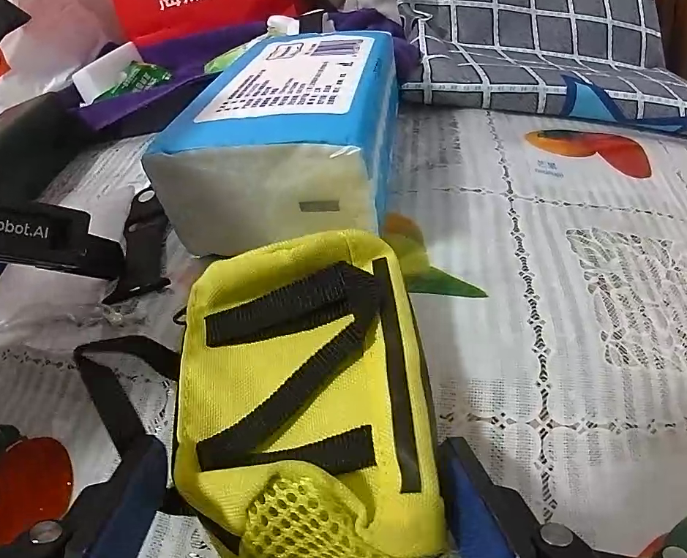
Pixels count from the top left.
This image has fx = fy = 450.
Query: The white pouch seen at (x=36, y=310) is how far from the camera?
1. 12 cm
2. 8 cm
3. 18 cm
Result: 3
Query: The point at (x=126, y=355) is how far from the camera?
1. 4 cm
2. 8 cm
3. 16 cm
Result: 3
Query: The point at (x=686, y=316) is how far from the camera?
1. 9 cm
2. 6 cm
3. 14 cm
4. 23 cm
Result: 3
